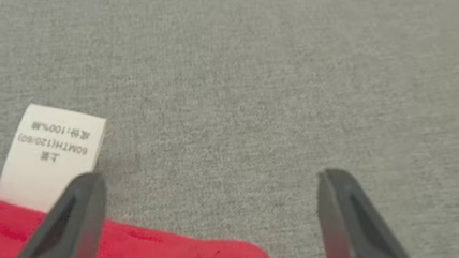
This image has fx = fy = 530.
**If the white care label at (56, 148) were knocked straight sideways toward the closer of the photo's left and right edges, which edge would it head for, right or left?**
left

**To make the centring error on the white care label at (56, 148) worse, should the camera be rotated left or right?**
right

